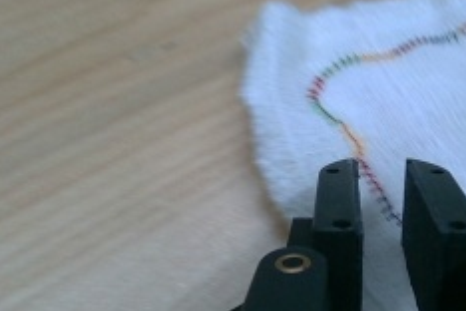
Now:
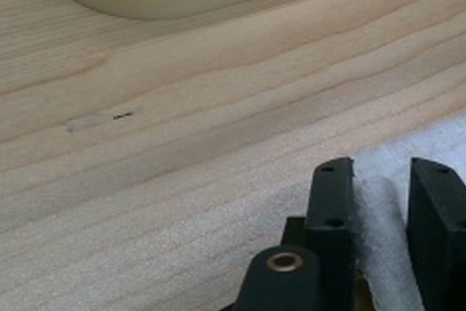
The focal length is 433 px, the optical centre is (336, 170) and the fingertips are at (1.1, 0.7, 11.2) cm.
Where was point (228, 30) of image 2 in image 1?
out of view
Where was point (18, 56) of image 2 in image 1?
[82, 17]
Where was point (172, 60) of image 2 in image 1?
[197, 5]
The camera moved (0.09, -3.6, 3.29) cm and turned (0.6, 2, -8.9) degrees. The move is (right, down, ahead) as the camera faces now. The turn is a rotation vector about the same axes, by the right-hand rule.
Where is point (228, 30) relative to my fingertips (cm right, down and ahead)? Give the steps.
In image 1: out of view, so can't triangulate
Depth by eye ≈ 14.0 cm
Right of the camera = (x - centre x) * depth / focal length = (228 - 336) * 14.0 / 433 = -3.5 cm
Down from the camera = (y - centre y) * depth / focal length = (30 - 170) * 14.0 / 433 = -4.5 cm
From the fingertips = (right, down, depth) - fingertips = (-3.5, -4.5, 14.0) - (1.1, 0.7, 11.2) = (-4.6, -5.2, 2.8) cm
If I closed now, would that point be between the fingertips? no
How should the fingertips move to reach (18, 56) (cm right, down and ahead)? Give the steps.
In image 1: (82, 17)
Lens distortion: small
With the camera's turn undone = (82, 17) rotated by (-0.6, -2, 8.9) degrees = (90, -20)
Shift in y = -20 - 56 = -76 px
Pixels from centre = -20 - 170 = -190 px
Depth = (focal length * move down - pixels from centre * move ahead) / shift = (433 * (-3.6) - (-190) * 3.29) / (-76) = (-1558.8 - (-625.1)) / (-76) = -933.7 / (-76) = 12.3 cm
Right of the camera ≈ -9.2 cm
Down from the camera ≈ -3.3 cm
From the fingertips = (right, down, depth) - fingertips = (-9.2, -3.3, 12.3) - (1.1, 0.7, 11.2) = (-10.3, -4.0, 1.1) cm
If I closed now, would that point be between the fingertips? no
